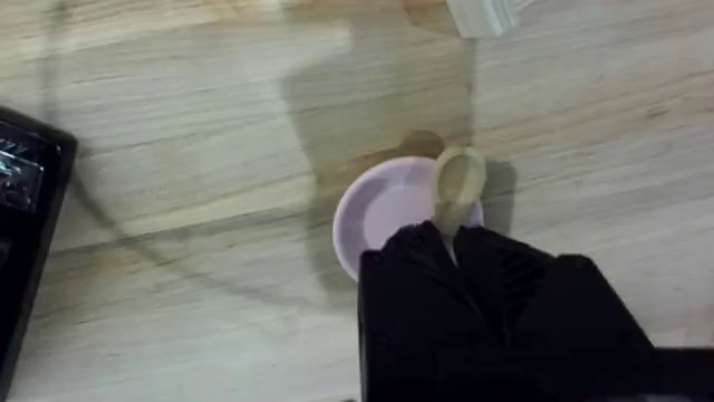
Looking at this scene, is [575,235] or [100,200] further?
[575,235]

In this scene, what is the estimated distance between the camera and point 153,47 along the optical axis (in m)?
0.182

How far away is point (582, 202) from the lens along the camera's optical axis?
22.7 centimetres

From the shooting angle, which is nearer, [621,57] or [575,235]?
[621,57]

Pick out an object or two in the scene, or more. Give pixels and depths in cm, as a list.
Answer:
- small round pink plate (374, 218): 21.2 cm
- pale wooden spoon (456, 191): 20.3 cm

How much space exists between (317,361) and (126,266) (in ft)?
0.407

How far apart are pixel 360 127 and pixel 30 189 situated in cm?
15.8

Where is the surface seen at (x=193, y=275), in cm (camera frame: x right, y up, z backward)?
(-8.9, -3.9, -22.6)

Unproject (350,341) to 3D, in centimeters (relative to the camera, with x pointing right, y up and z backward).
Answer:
(-0.2, -8.4, -25.0)

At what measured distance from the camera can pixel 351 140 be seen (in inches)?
8.04

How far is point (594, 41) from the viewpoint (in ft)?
0.640

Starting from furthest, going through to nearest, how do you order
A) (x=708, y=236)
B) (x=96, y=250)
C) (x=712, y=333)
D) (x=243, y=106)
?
(x=712, y=333) > (x=708, y=236) > (x=96, y=250) > (x=243, y=106)

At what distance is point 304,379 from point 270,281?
74 millimetres

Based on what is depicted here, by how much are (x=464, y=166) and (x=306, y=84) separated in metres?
0.086

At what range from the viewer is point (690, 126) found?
21.5 cm

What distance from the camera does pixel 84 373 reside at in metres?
0.245

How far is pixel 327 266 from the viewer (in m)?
0.230

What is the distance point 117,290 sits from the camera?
8.90 inches
